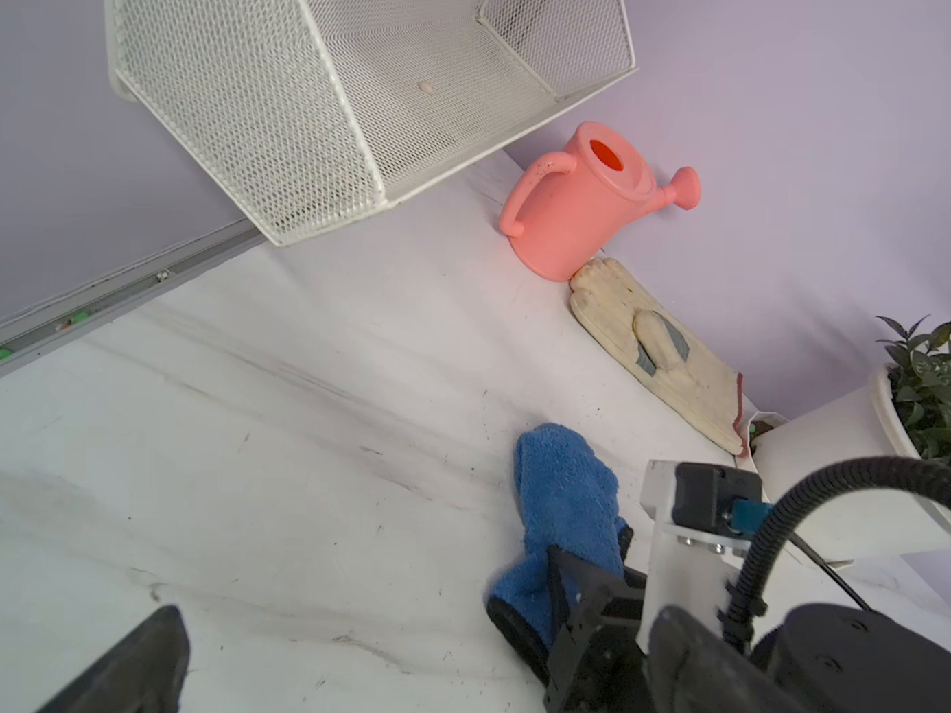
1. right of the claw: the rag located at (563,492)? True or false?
True
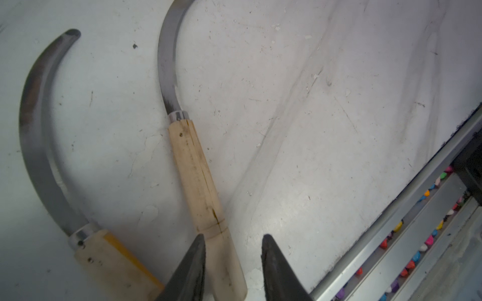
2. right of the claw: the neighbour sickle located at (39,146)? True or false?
False
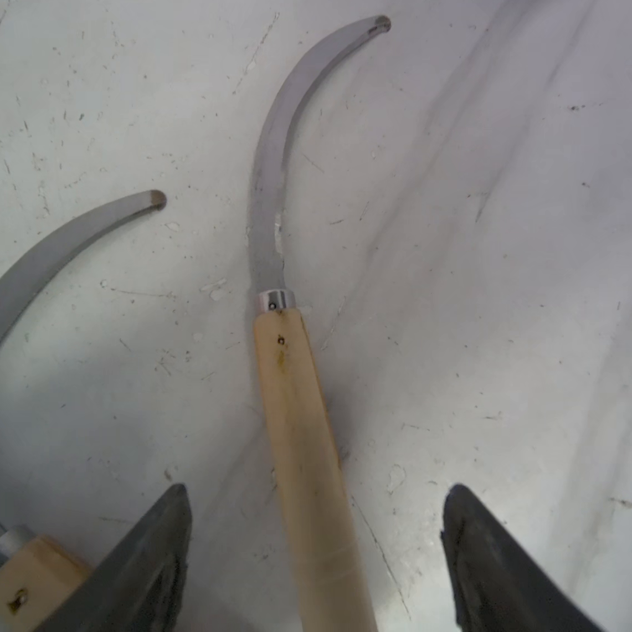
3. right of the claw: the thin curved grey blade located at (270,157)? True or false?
False
